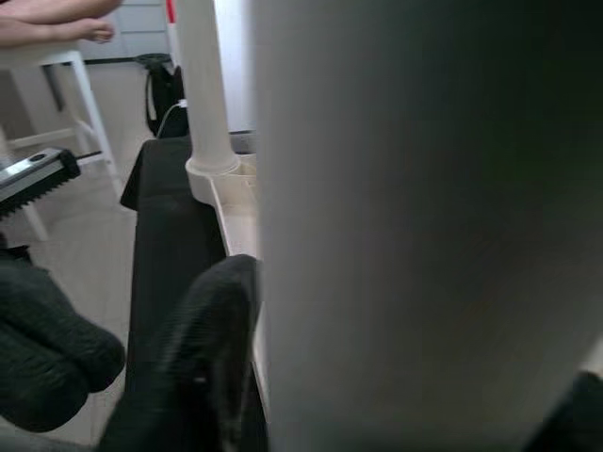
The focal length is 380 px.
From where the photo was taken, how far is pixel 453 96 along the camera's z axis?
40mm

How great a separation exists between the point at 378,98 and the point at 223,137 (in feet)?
1.290

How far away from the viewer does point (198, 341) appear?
0.211ft

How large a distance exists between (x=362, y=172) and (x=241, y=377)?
46 mm

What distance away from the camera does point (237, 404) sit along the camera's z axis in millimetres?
70

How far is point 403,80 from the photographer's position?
4.1cm

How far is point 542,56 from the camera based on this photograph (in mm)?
40

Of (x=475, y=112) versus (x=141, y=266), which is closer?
(x=475, y=112)

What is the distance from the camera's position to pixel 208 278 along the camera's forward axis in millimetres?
77

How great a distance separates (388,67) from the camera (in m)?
0.042

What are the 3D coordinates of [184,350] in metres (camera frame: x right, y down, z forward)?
(-0.019, 0.021, 0.062)

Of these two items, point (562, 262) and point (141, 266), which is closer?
point (562, 262)

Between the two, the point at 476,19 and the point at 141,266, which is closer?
the point at 476,19

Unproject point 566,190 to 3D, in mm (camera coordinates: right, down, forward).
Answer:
(32, -4, 45)

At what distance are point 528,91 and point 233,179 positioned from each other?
14.71 inches

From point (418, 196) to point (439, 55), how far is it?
1.8 cm

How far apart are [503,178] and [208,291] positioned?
53 mm

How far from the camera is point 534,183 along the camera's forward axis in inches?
1.75

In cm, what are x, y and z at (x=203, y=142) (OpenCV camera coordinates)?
(-10.3, -8.7, 41.4)

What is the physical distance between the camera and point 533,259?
0.158ft
